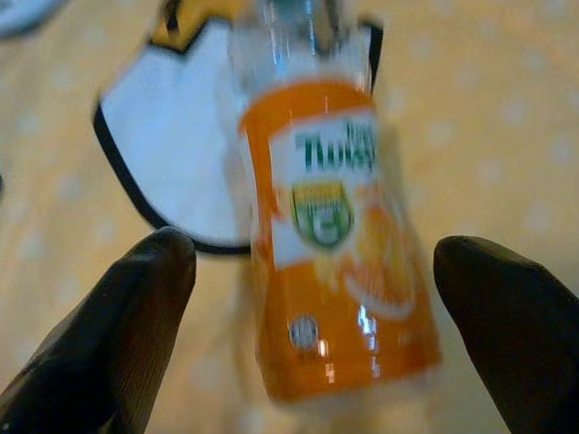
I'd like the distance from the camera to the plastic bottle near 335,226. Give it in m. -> roughly 0.107m
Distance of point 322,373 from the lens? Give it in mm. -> roughly 94mm
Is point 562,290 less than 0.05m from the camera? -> nope
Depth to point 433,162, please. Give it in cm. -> roughly 14.0cm
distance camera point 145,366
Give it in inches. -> roughly 2.8in
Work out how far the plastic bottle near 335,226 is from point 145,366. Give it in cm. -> roughly 6.0cm
